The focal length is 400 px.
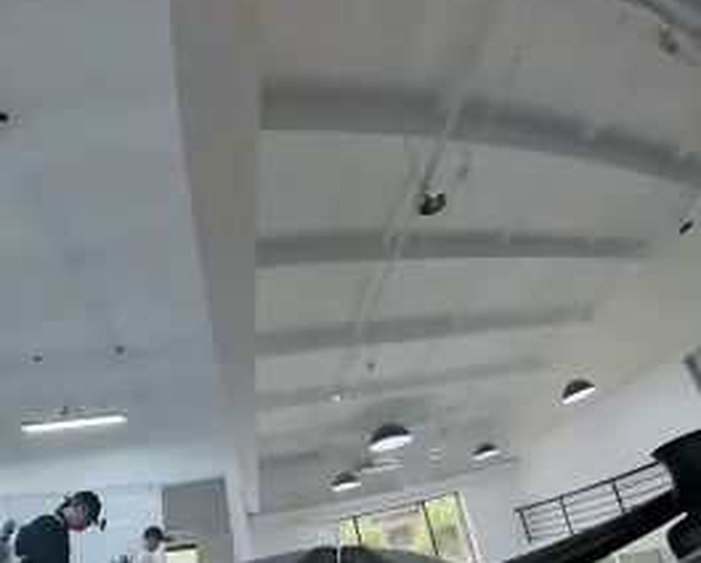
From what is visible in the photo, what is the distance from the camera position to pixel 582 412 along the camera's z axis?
6.407m

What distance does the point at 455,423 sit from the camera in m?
7.615

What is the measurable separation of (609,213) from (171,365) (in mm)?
5874

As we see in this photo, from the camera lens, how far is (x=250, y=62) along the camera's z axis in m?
0.946

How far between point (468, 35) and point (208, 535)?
6.002 meters

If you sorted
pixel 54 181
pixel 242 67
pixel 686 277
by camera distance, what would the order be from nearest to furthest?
pixel 242 67 < pixel 54 181 < pixel 686 277

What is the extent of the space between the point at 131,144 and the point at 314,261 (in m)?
1.932

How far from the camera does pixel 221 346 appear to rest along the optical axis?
75.33 inches

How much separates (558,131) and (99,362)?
216.90 inches

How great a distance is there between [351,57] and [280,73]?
467 millimetres

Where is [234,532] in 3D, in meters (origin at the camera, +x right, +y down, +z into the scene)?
(-1.571, 3.340, 4.602)

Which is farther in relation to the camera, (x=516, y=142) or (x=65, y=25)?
(x=516, y=142)

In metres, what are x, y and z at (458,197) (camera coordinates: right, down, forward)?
(1.035, -0.827, 3.887)

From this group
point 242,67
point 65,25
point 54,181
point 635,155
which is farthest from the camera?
point 635,155

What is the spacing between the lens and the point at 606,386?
5858mm

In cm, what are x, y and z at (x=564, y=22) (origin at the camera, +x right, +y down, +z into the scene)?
(149.0, -188.5, 252.6)

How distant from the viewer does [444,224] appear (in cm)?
412.9

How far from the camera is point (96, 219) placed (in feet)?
9.712

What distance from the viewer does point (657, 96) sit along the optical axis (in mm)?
3181

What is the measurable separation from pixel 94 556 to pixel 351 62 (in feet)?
19.377

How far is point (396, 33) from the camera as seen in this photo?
2.454 m

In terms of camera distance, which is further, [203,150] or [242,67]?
[203,150]

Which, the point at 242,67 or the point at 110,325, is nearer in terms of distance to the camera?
the point at 242,67
